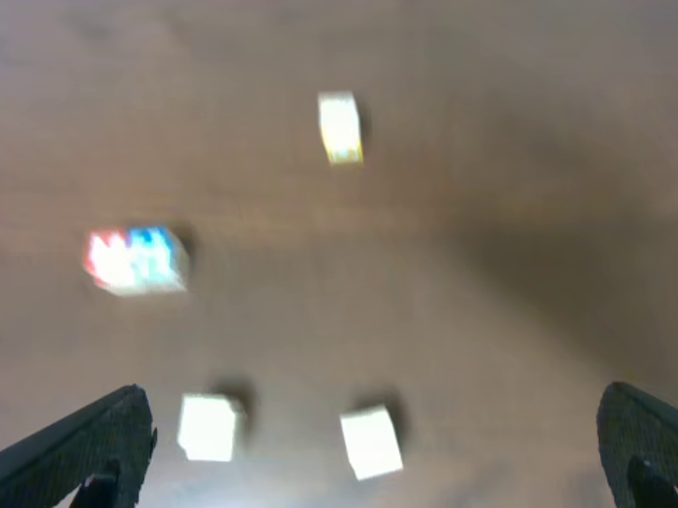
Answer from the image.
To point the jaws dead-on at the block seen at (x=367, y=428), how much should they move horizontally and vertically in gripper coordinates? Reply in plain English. Move 0.1cm left and 15.4cm down.
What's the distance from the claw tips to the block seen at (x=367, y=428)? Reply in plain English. Close to 21.4cm.
